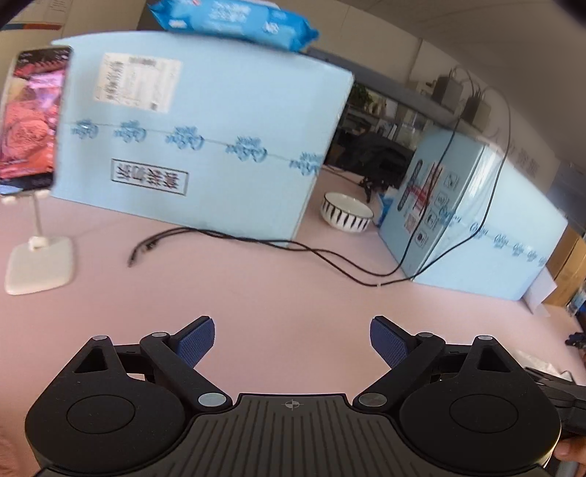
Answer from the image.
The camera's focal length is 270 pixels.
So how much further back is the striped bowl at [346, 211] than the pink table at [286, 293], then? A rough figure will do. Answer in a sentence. The striped bowl at [346, 211] is farther by 193 millimeters.
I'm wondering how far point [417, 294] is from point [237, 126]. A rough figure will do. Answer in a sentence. That's roughly 392 millimeters.
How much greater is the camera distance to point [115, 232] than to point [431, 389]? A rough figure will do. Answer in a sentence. It's 267 millimeters farther away.
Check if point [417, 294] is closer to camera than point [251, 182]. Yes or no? No
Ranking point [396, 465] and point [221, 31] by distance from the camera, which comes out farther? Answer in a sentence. It's point [221, 31].
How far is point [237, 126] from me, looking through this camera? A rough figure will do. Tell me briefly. 317 millimeters, roughly.
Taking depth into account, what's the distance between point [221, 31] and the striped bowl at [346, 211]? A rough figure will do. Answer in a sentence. It's about 401 millimeters.
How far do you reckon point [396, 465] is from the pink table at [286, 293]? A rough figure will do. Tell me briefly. Around 308 millimeters.
